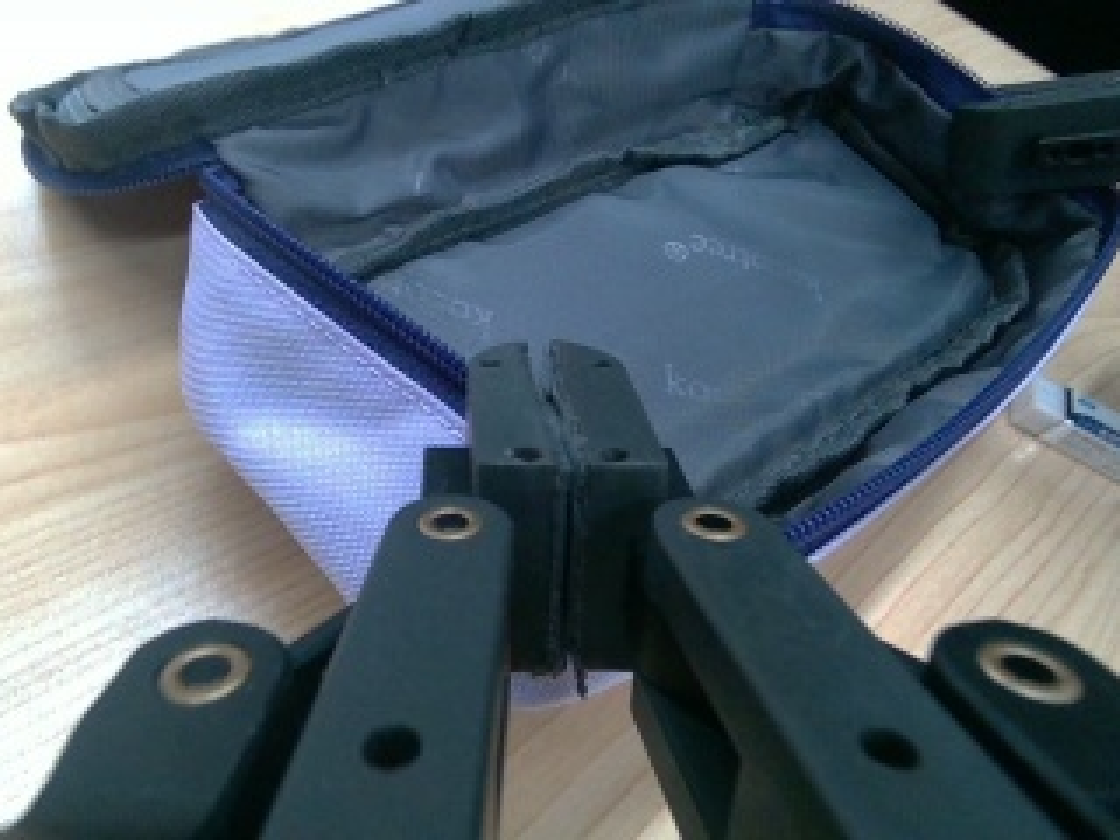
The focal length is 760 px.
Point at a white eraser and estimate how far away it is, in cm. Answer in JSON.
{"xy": [1069, 421], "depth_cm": 23.4}
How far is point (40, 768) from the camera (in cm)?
12.8
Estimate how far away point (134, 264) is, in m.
0.197
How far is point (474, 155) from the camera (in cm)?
22.1
